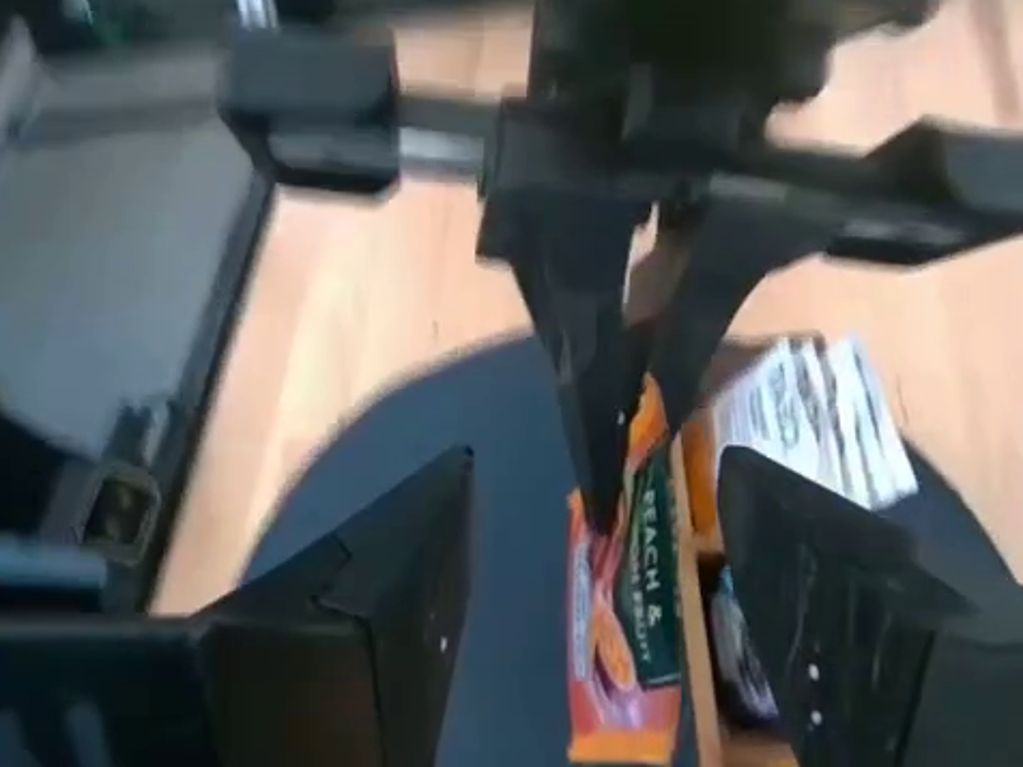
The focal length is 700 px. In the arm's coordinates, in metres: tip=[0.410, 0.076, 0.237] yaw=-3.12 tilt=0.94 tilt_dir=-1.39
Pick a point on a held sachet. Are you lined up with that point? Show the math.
Held sachet: at (632, 561)
Where the gripper would land if lowered straight down: (625, 591)
Offset right in the image: about 0.002 m
Offset up in the image: about 0.006 m
Image right, in the arm's axes = (cos(yaw), sin(yaw)) = (cos(-3.12), sin(-3.12)) = (-1.000, -0.022)
Image up, in the arm's axes = (-sin(yaw), cos(yaw)) = (0.022, -1.000)
Move = offset right * image right + offset up * image up = 0.002 * (-1.000, -0.022) + 0.006 * (0.022, -1.000) = (-0.002, -0.006) m
Target = tip + move = (0.410, 0.076) + (-0.002, -0.006) = (0.408, 0.070) m
Length of the move = sqrt((-0.002)^2 + (-0.006)^2) = 0.006 m
Lined up (within 0.02 m)? 0.006 < 0.02, so yes
